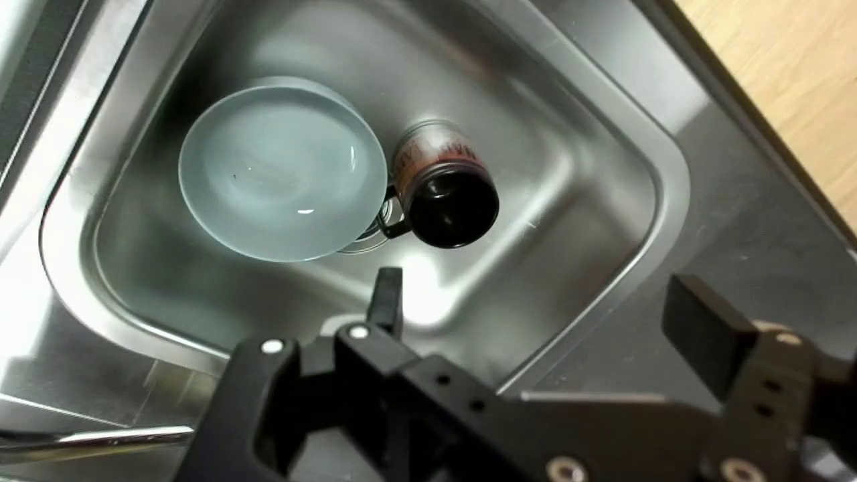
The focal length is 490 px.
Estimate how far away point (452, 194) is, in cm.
45.4
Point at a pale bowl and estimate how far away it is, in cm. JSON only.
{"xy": [280, 175], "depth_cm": 50.5}
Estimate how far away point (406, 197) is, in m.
0.46
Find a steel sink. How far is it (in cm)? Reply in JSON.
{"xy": [596, 194], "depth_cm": 53.0}
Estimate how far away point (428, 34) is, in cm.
46.2
